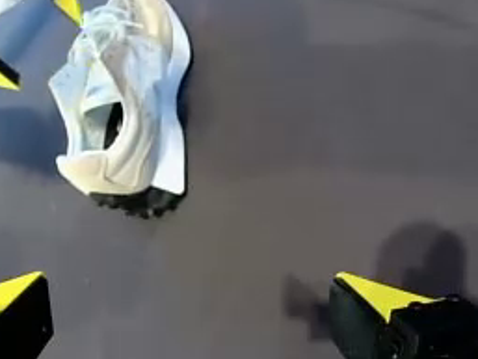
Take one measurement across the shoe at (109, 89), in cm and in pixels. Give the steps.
Actual size ~ 13.5 cm
Edges: (51, 89), (177, 89)
Size in pixels = 177 - 51 = 126 px
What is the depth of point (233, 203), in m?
0.360
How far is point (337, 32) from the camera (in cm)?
35.1
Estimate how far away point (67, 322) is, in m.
0.433
